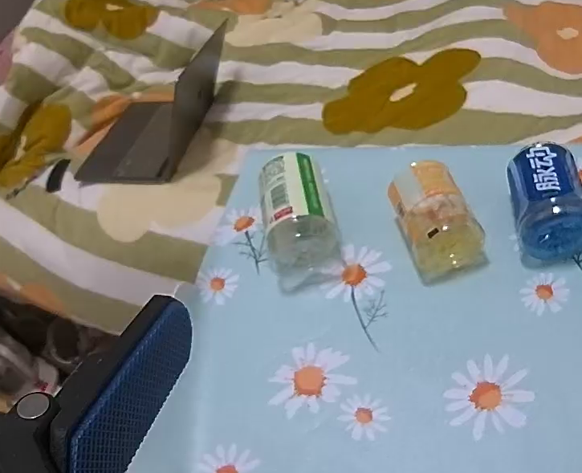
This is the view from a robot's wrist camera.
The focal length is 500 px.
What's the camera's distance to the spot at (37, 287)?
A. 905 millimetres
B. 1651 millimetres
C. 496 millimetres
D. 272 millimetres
A.
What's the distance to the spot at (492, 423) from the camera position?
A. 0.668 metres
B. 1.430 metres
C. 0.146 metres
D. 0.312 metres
D.
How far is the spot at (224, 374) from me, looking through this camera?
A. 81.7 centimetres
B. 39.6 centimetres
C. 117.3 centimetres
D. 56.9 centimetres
B.
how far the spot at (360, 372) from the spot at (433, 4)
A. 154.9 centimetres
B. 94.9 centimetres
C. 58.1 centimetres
B.
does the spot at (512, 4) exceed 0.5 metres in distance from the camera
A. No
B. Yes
B.
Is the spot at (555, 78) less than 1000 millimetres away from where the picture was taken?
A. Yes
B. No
A.
